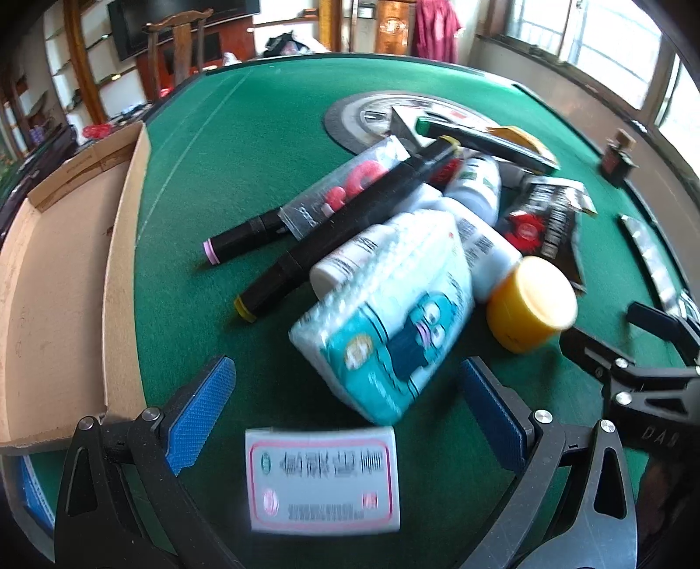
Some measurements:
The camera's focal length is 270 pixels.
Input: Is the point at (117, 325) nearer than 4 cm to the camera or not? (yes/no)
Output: no
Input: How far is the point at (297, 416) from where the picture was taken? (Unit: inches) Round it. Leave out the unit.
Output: 4
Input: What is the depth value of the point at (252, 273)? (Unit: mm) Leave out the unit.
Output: 143
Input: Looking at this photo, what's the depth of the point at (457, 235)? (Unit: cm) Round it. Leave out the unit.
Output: 10
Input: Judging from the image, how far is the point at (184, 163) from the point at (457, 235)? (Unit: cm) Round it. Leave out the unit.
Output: 25
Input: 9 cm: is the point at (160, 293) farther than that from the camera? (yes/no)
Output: yes
